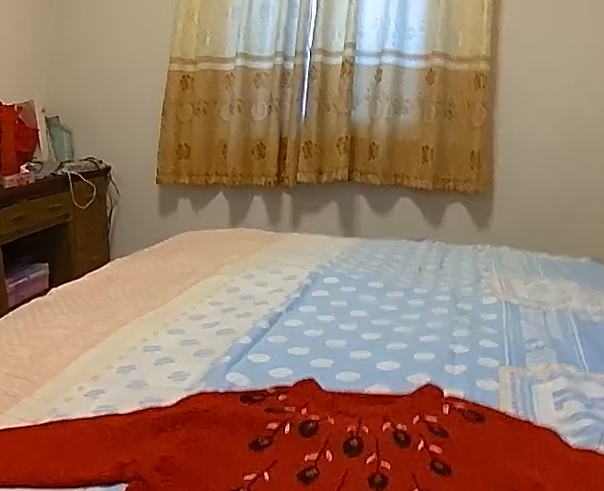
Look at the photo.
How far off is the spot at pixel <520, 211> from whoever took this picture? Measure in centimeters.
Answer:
The spot at pixel <520, 211> has a depth from the camera of 208.1 cm.
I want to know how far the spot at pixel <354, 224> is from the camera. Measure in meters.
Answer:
From the lens, the spot at pixel <354, 224> is about 2.330 m away.
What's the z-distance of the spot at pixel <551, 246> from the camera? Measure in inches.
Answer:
From the viewpoint of this photo, the spot at pixel <551, 246> is 80.9 in away.
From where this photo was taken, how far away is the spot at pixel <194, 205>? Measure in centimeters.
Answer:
Along the camera's viewing axis, the spot at pixel <194, 205> is 257.9 cm out.
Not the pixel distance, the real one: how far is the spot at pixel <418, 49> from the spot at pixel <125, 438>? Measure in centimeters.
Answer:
The real-world distance between the spot at pixel <418, 49> and the spot at pixel <125, 438> is approximately 202.6 cm.
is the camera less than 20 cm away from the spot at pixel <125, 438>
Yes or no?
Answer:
No
